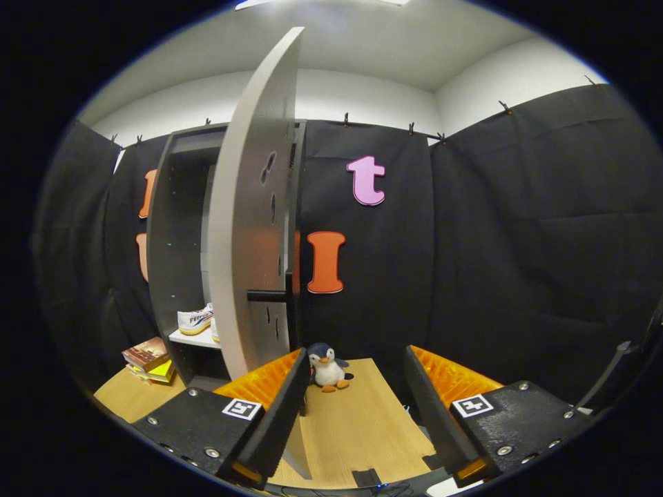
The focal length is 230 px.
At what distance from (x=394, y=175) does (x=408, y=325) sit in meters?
0.846

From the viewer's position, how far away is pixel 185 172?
22.28 inches

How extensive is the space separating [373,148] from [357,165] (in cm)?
14.6

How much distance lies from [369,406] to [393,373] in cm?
57.4

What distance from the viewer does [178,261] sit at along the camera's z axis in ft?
1.902

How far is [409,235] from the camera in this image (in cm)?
101.6

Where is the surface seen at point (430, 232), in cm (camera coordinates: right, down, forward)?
(48.0, -9.5, 102.8)

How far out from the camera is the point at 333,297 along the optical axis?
38.43 inches

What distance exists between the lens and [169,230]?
1.714 ft

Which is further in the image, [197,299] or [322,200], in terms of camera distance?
[322,200]

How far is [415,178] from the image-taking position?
101.6 cm

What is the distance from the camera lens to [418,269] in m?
1.020

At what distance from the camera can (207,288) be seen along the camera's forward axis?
738 mm

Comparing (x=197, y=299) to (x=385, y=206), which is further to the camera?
(x=385, y=206)

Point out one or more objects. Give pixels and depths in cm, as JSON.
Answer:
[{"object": "small plush penguin", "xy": [327, 366], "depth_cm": 67.9}]

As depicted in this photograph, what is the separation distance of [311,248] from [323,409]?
71.2 centimetres

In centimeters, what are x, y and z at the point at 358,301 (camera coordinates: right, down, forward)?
(11.7, 27.3, 99.0)
